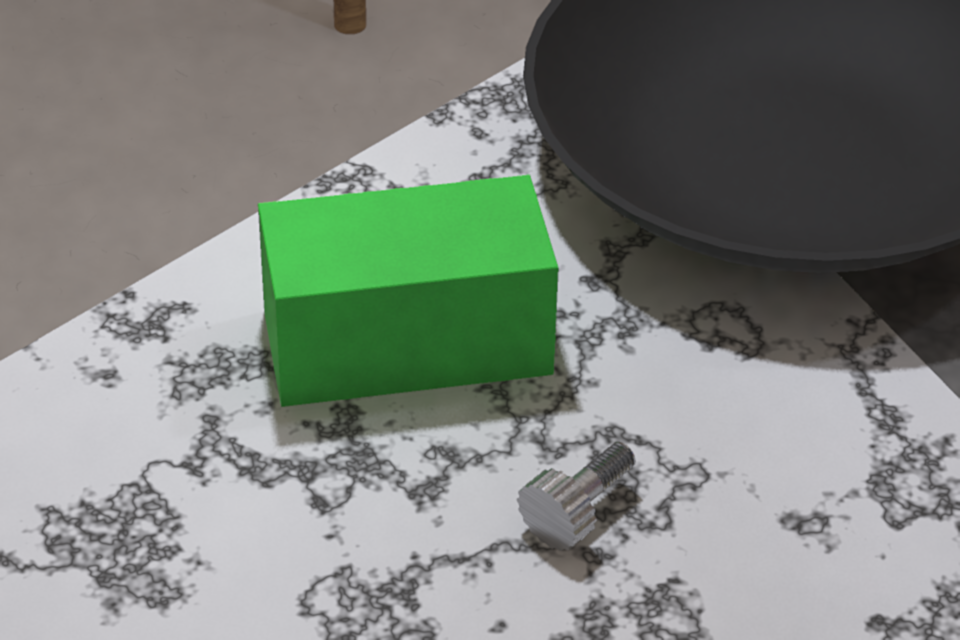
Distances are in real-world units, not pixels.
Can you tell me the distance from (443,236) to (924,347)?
13.5 centimetres

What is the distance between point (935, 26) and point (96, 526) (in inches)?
11.76

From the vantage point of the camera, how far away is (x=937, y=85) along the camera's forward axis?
0.751 metres

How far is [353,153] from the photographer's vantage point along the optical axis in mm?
2048

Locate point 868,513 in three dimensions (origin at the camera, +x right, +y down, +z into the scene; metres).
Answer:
(0.098, 0.049, 0.638)

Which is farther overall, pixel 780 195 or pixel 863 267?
pixel 780 195

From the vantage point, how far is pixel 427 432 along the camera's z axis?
0.656m

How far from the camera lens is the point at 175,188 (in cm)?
201.2

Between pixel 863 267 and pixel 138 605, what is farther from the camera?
pixel 863 267

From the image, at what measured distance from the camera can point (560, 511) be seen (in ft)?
2.020

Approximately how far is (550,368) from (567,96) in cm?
9.8

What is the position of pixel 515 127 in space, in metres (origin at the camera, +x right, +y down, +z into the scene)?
(0.010, -0.057, 0.748)

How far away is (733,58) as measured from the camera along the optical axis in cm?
76.5

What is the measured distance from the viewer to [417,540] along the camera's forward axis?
2.062ft

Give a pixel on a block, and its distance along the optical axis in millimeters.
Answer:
(408, 289), 641 millimeters

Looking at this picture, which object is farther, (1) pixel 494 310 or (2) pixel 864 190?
(2) pixel 864 190

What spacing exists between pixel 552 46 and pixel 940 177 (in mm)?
117

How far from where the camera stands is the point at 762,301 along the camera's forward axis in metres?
0.694
